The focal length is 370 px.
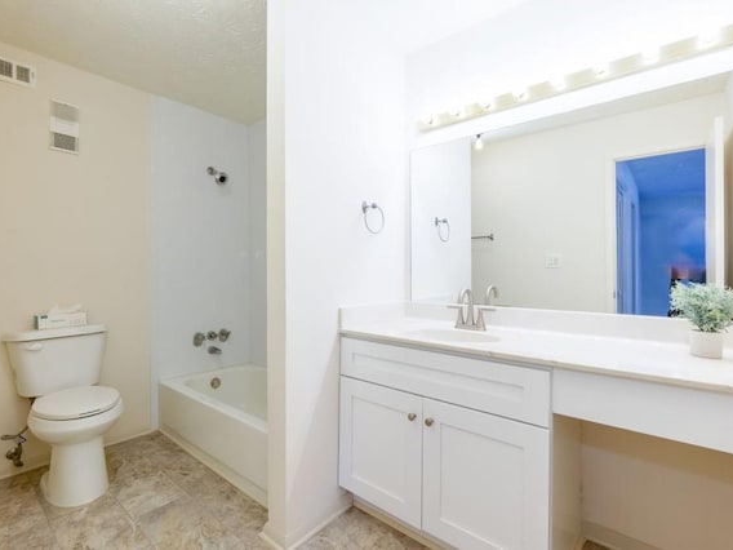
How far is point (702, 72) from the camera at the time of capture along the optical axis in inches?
53.1

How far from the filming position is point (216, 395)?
2770 millimetres

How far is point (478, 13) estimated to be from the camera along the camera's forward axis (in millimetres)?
1817

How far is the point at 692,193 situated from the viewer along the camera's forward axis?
54.2 inches

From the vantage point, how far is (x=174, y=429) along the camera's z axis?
2446mm

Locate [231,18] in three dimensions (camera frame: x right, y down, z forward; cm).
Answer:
(-65, -123, 180)

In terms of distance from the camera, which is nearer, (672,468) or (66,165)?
(672,468)

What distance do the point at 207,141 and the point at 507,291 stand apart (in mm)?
2440

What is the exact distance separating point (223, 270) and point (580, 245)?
8.12ft

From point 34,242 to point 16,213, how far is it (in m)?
0.17

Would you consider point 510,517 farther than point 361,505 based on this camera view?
No

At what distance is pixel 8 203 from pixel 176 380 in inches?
55.8

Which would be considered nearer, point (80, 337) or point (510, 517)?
point (510, 517)

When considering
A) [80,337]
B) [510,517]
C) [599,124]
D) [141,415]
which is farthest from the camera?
[141,415]

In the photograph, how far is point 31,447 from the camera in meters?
2.10

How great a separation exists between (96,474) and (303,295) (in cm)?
142

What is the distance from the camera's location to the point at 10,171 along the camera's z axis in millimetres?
2027

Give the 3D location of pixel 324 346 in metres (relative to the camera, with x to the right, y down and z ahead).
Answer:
(-0.19, 0.32, 1.65)

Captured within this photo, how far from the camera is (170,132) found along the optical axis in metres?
2.67

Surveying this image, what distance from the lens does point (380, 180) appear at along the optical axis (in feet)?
6.40

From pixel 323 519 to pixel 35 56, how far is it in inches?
113

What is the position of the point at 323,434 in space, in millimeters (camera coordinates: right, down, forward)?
(-191, 705, 1651)

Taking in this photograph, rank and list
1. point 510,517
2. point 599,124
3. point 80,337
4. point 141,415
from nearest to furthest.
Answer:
point 510,517
point 599,124
point 80,337
point 141,415
